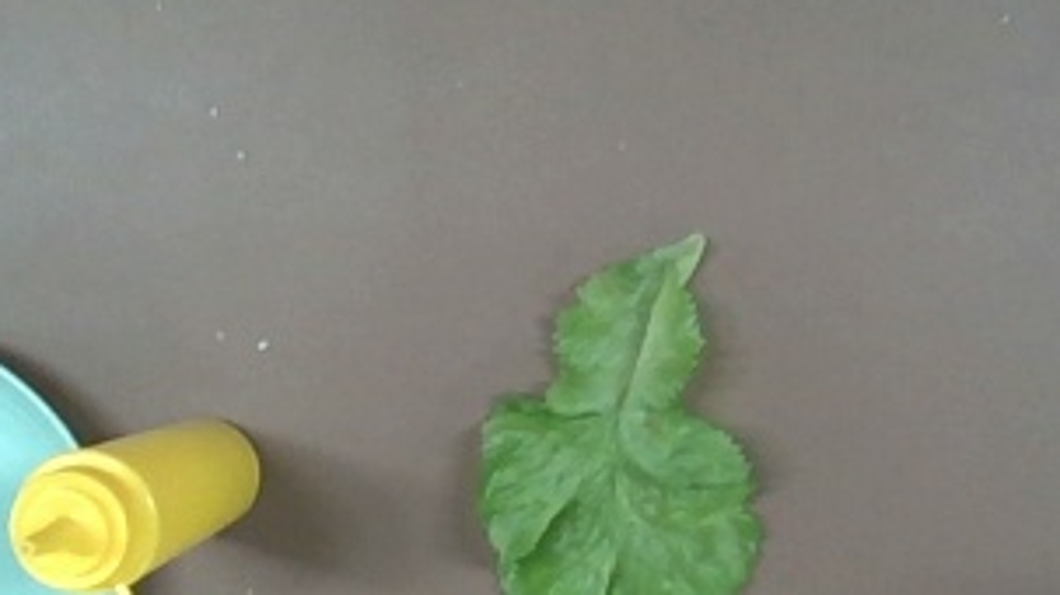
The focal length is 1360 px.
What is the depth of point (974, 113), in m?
0.542
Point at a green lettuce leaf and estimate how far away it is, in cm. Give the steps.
Location: (624, 470)
Opposite edges: (481, 477), (717, 427)
Apparent size = sqrt((717 - 481)^2 + (477 - 427)^2) = 241 px
Physical size: about 9.8 cm
Depth = focal length * physical size / apparent size = 1360 * 9.8 / 241 = 55.3 cm
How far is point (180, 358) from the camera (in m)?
0.563
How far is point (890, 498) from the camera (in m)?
0.566
